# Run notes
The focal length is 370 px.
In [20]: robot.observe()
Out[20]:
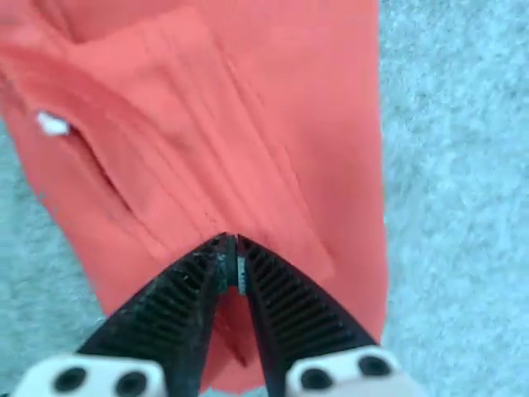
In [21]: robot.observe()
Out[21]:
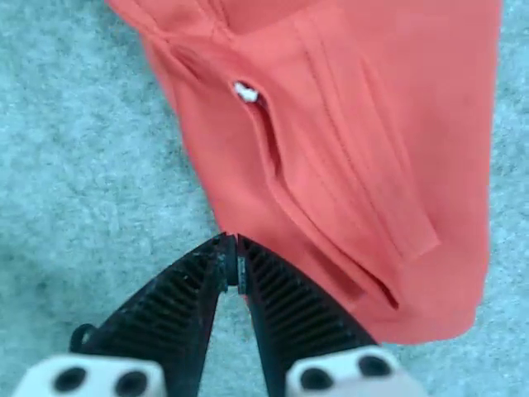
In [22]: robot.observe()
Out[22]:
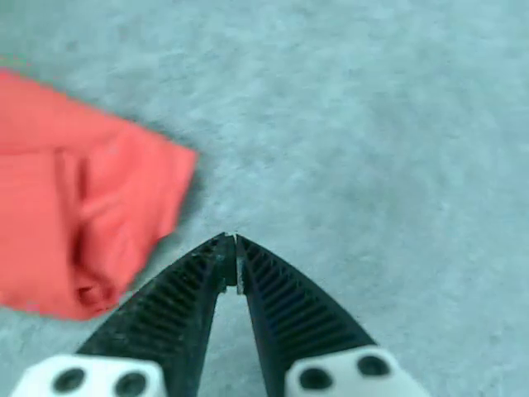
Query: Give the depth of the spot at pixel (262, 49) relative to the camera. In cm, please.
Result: 24.9 cm
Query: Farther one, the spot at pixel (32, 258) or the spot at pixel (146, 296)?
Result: the spot at pixel (32, 258)
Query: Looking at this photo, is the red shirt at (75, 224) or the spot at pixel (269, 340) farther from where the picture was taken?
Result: the red shirt at (75, 224)
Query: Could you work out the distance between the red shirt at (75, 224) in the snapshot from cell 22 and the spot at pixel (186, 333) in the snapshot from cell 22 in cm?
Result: 15.5 cm
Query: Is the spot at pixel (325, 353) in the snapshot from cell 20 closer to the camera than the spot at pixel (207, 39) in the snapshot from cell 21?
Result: yes
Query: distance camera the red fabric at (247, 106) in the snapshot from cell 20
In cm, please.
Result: 13.1 cm
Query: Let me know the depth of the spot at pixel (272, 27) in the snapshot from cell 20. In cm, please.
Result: 12.7 cm
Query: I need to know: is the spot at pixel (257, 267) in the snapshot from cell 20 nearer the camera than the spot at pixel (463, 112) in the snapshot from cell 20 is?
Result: yes
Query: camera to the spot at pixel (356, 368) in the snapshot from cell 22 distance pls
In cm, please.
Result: 7.7 cm
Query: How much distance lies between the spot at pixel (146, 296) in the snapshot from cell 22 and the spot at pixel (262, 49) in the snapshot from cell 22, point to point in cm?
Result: 19.5 cm
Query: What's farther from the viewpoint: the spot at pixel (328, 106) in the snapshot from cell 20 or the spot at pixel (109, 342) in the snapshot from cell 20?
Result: the spot at pixel (328, 106) in the snapshot from cell 20
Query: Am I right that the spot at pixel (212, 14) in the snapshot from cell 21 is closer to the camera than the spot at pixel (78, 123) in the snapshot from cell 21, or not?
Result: yes
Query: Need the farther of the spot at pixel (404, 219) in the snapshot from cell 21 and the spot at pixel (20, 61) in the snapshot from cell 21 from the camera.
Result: the spot at pixel (404, 219) in the snapshot from cell 21
